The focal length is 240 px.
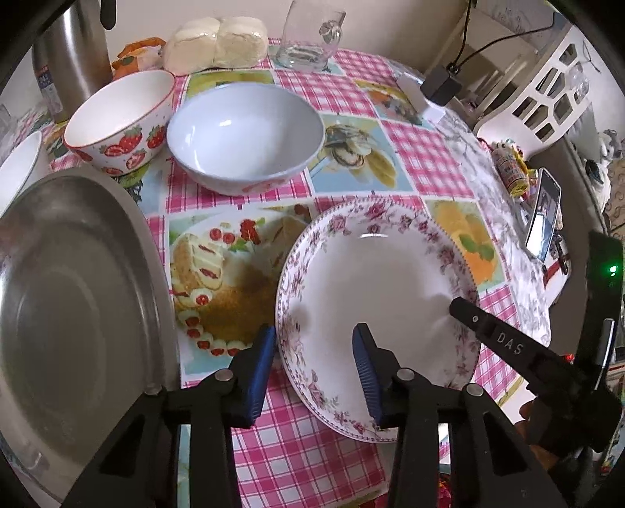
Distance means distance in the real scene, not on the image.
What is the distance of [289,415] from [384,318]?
0.335 feet

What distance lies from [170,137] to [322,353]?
0.593 ft

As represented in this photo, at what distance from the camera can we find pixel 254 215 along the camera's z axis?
179 millimetres

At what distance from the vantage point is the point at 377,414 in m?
0.07

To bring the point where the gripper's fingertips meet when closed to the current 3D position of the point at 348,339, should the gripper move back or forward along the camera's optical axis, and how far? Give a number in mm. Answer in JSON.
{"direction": "forward", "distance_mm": 36}

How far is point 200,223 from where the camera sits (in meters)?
0.17

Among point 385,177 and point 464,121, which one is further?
point 464,121

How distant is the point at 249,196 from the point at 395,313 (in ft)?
0.49

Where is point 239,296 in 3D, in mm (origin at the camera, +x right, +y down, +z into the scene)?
(-49, 19, 158)

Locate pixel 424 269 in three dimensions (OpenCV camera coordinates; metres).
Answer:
(0.100, 0.000, 0.197)

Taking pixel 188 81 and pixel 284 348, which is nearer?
pixel 284 348

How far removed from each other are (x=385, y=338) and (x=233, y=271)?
0.12 metres

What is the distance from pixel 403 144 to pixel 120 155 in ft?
1.00

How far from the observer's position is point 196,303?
0.487 ft

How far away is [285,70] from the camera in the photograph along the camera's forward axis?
0.26 meters

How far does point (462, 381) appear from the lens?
15.3 cm

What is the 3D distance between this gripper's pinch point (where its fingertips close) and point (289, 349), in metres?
0.02

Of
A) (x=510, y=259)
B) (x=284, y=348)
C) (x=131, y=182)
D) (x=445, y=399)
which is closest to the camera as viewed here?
(x=445, y=399)

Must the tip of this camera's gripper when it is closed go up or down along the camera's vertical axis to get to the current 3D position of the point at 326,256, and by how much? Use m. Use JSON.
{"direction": "up", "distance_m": 0.043}

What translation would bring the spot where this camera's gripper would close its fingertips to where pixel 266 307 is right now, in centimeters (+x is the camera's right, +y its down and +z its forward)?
(-3.1, -0.8, 3.0)

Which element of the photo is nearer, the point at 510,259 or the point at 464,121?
the point at 510,259

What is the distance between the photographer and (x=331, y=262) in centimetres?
17.8

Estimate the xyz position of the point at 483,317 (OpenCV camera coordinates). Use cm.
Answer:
(12.3, 3.5, 13.6)

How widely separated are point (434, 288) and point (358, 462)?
0.524 ft

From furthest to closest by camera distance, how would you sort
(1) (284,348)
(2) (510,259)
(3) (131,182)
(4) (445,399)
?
1. (2) (510,259)
2. (3) (131,182)
3. (1) (284,348)
4. (4) (445,399)

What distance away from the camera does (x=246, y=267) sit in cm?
16.5

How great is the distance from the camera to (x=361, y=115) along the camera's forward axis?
255 mm
